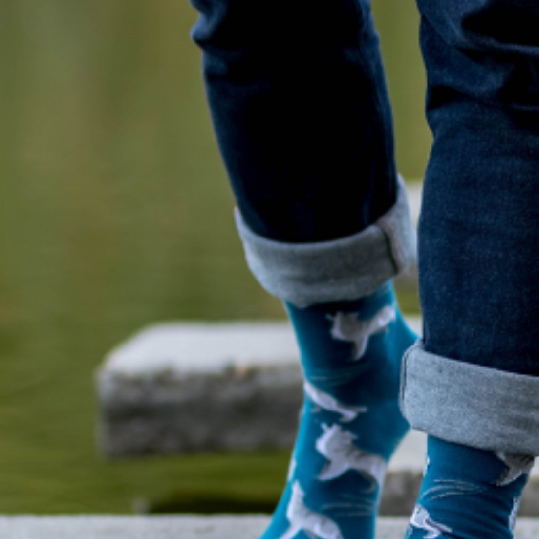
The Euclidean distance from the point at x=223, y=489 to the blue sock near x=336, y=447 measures 0.9 m.
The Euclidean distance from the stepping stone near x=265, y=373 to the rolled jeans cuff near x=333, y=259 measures 0.8 m.
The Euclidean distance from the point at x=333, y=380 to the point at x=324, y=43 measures 0.3 m.
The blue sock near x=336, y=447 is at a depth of 2.2 m.
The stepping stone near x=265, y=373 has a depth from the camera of 3.0 m.
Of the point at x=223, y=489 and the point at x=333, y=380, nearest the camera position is the point at x=333, y=380.
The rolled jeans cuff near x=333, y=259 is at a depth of 2.1 m.
